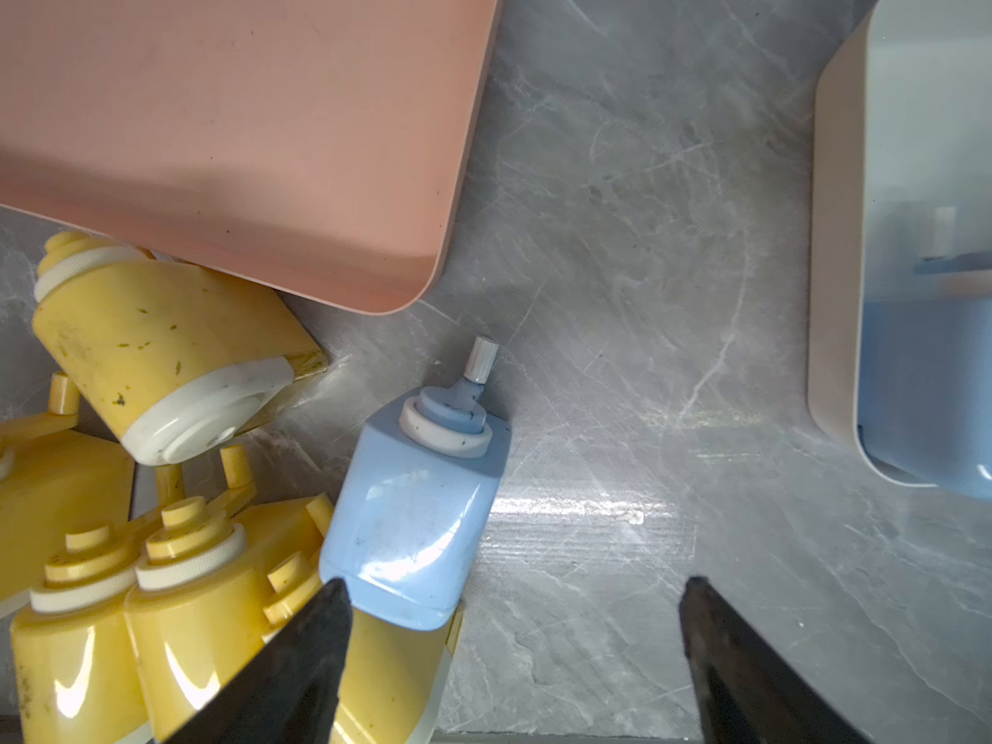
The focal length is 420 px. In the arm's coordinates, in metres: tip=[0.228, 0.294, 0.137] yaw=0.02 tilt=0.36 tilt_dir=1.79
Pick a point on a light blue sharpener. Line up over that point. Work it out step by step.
Light blue sharpener: pixel (431, 451)
Spot straight below the gripper: (538, 439)
Gap right in the picture ≈ -0.035 m
Gap up in the picture ≈ 0.017 m (measured parallel to the ground, though from here the point appears below the landing spot)
Picture right, in the arm's axes = (cos(yaw), sin(yaw)) = (cos(0.02), sin(0.02)) = (1.000, 0.020)
Picture up, in the arm's axes = (-sin(yaw), cos(yaw)) = (-0.020, 1.000)
Move = gap right × picture right + gap up × picture up = -0.035 × (1.000, 0.020) + 0.017 × (-0.020, 1.000) = (-0.035, 0.016) m
Target = tip + move = (0.228, 0.294) + (-0.035, 0.016) = (0.193, 0.310) m
Distance to move = √((-0.035)² + 0.016²) = 0.038 m
Lined up already (within 0.02 m)? 0.038 ≥ 0.02, so no
